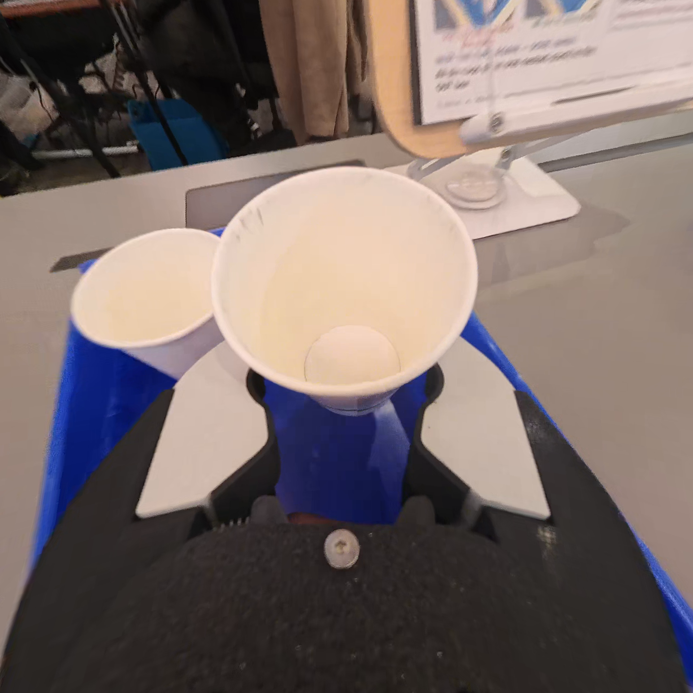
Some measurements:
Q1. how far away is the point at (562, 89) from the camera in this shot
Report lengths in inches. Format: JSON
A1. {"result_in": 8}

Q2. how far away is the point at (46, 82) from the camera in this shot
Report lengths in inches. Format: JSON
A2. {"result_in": 30}

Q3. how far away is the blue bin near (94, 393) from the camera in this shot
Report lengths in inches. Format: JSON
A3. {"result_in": 6}

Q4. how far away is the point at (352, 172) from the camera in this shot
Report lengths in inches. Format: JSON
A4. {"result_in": 4}

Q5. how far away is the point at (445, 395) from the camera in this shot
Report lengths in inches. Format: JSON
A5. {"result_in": 3}

